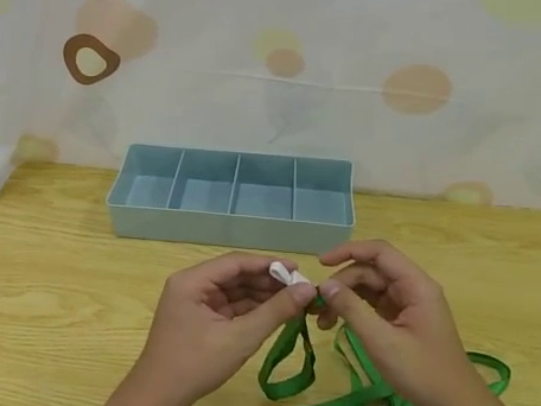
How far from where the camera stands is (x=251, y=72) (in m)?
0.652

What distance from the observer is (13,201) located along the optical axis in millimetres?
763

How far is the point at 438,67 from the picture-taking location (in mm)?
622

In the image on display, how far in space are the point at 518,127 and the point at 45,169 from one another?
0.612 metres

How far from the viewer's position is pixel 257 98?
682mm

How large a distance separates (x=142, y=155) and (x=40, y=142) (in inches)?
5.30

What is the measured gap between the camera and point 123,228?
70.4 centimetres

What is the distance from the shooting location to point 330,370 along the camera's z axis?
601mm

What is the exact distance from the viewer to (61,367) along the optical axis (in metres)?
0.614

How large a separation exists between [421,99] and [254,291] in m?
0.336

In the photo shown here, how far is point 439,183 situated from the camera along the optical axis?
754 mm

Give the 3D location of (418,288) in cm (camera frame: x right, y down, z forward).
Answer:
(9.9, 6.3, 41.1)

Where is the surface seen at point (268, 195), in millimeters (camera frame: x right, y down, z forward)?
(-3, -11, 779)

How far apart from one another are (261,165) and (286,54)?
0.181 m

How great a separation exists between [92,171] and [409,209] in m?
0.433

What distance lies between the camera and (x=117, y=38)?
633mm

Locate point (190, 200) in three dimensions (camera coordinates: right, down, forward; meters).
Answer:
(-0.106, -0.004, 0.775)

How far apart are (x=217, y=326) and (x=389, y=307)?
0.433 ft
